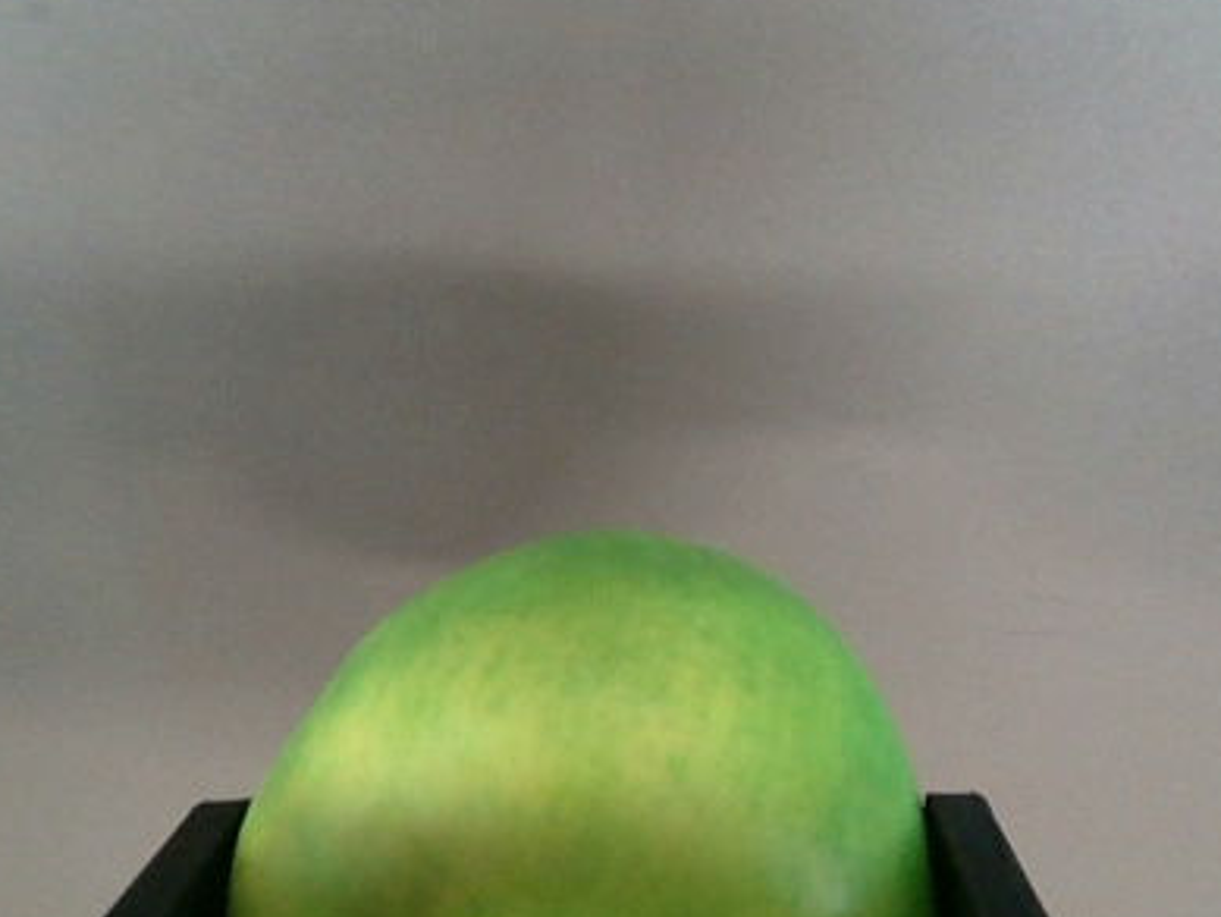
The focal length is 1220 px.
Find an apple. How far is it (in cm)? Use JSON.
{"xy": [585, 868], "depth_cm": 11.4}
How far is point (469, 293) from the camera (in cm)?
28.8
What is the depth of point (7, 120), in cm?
28.1
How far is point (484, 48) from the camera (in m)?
0.264
